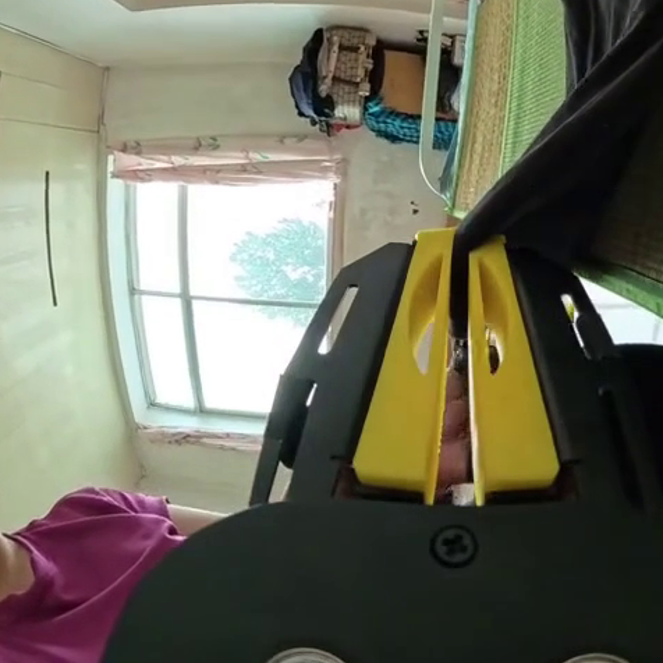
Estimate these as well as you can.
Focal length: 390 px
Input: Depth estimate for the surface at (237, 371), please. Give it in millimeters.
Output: 4102 millimeters
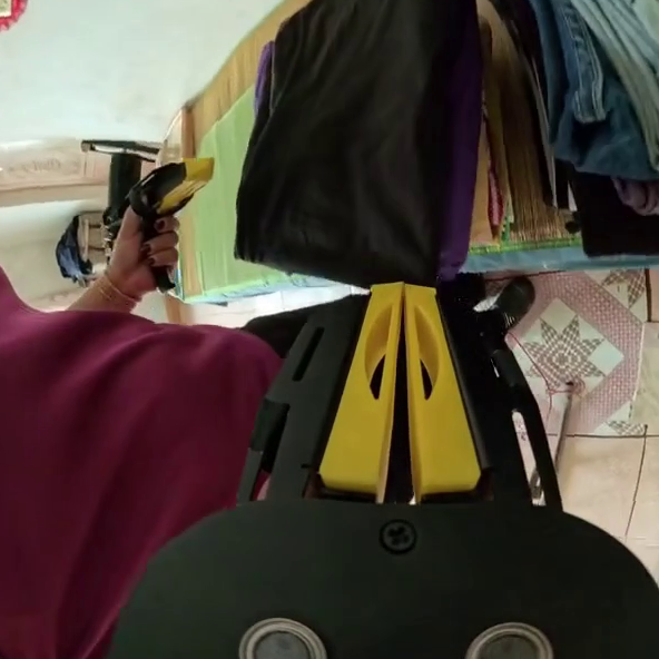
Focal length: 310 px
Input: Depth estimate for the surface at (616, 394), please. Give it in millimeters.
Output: 739 millimeters
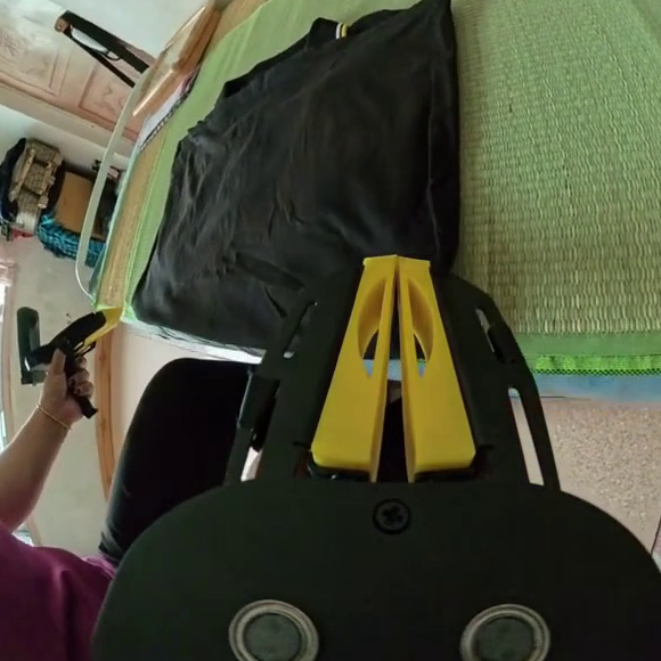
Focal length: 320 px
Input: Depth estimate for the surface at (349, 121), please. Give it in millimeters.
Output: 277 millimeters
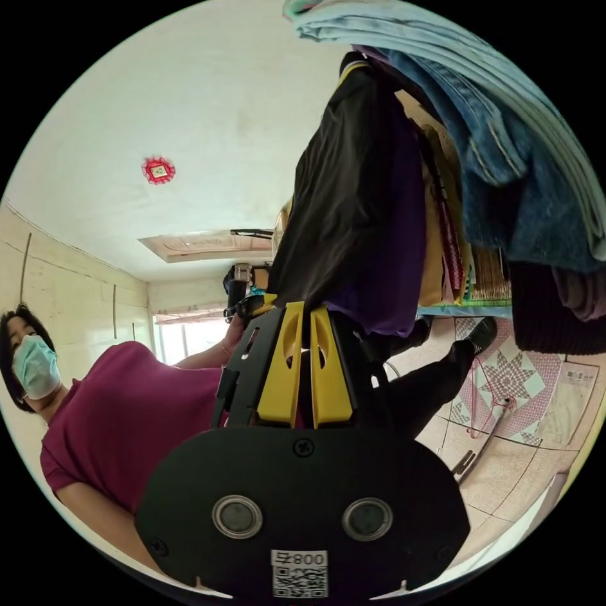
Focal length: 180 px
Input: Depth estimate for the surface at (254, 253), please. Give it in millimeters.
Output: 2996 millimeters
